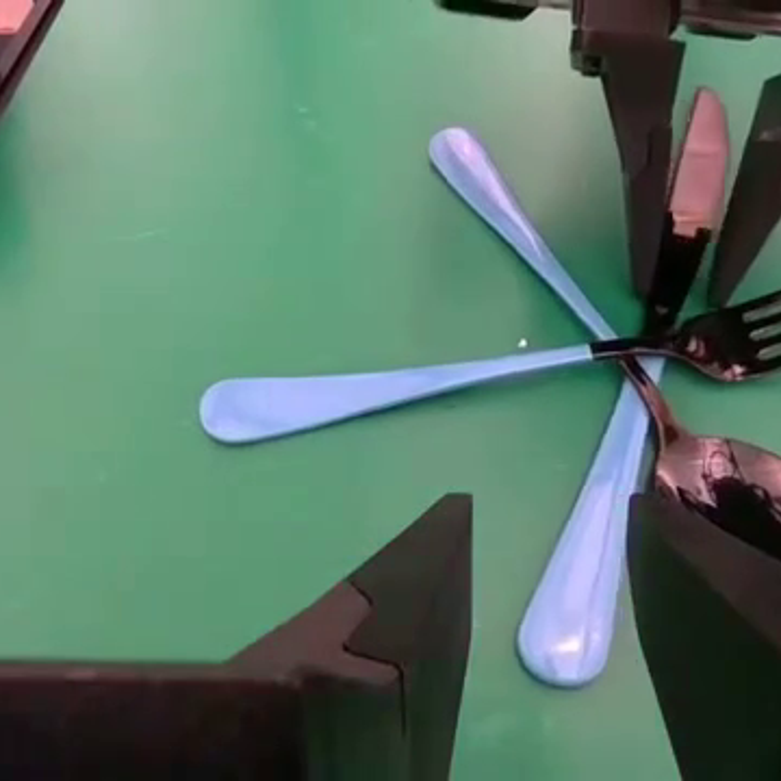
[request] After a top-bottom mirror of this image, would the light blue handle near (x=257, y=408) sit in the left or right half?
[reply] Left.
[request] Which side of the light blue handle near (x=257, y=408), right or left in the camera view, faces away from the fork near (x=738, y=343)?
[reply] Left.
